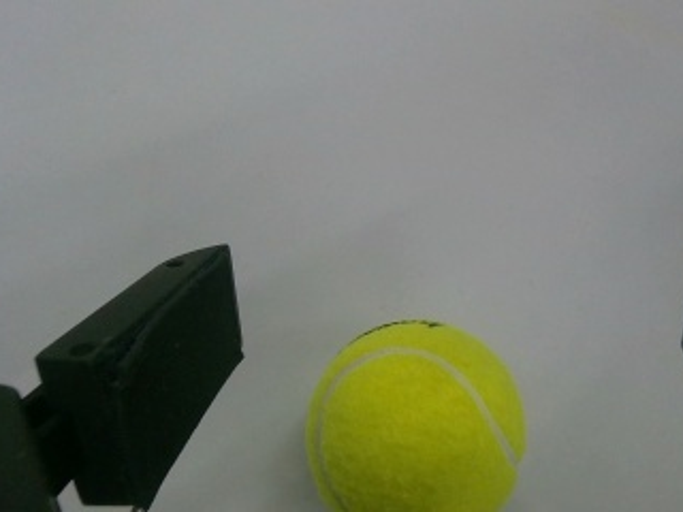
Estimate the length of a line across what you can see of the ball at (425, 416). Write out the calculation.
Actual size ≈ 6.2 cm
Edges: (308, 416), (523, 416)
Size in the image = 523 − 308 = 215 px
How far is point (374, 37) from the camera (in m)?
0.27
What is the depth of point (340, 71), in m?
0.25
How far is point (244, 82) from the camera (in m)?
0.23
